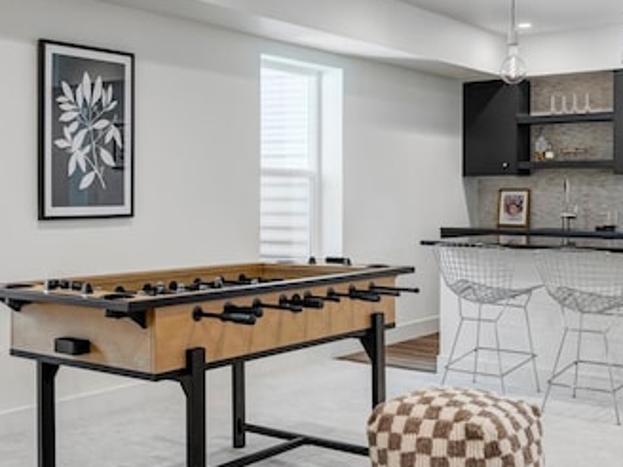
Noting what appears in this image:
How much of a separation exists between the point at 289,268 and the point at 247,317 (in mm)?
1227

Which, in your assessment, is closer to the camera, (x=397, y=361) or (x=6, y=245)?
(x=6, y=245)

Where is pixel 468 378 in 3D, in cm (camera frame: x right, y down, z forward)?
(101, 93, 577)

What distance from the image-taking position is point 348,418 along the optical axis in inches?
189

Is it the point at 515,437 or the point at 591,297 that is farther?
the point at 591,297

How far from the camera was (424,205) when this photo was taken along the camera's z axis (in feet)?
25.4

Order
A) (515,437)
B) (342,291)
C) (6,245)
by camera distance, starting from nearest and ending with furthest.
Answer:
(515,437)
(342,291)
(6,245)

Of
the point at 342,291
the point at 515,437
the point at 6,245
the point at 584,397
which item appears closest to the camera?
the point at 515,437

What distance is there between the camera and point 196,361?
295 cm

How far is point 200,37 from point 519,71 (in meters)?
2.03

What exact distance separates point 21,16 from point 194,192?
1.54 metres

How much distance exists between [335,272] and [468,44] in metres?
3.95

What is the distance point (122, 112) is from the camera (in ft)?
16.3

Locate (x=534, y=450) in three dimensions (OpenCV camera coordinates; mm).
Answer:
(778, 757, 3144)

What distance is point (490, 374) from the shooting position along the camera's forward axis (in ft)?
18.9

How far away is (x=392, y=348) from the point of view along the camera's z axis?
7.06 metres

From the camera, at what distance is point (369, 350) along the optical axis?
3.91 m

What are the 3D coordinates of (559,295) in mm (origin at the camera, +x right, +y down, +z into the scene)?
(1414, 350, 5111)

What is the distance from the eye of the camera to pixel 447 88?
802 cm

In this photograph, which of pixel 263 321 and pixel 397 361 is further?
pixel 397 361

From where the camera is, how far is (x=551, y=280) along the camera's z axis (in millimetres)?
5492

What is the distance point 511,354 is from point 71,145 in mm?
3027

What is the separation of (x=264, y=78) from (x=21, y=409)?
117 inches
